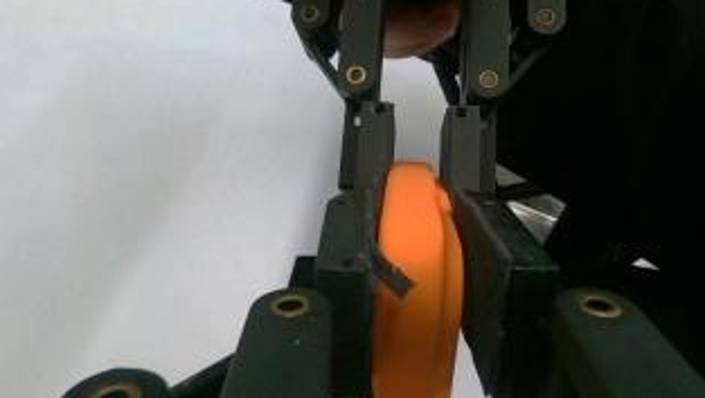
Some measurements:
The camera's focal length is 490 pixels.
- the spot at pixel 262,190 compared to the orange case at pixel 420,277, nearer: the orange case at pixel 420,277
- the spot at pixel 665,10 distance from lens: 26 cm
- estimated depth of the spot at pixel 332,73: 14 cm
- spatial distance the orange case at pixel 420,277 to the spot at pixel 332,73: 7 cm
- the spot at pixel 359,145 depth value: 12 cm
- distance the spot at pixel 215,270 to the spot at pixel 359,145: 16 cm
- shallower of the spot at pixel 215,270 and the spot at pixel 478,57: the spot at pixel 478,57
